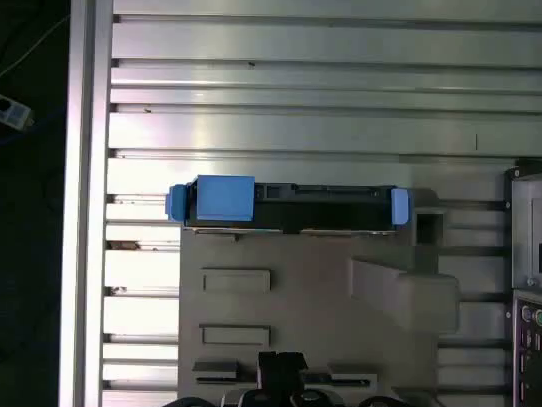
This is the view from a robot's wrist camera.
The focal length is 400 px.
- range to the spot at [511, 182]: 347mm
- farther from camera (the spot at [219, 226] vs the spot at [253, 285]): The spot at [253, 285]
- the spot at [446, 49] depth: 359mm
- the spot at [241, 256]–the spot at [131, 115] distance: 156mm
- the spot at [131, 115] depth from viewpoint: 343mm
- estimated depth of the spot at [189, 393]: 320mm
- distance from camera to the spot at [241, 256]: 329mm
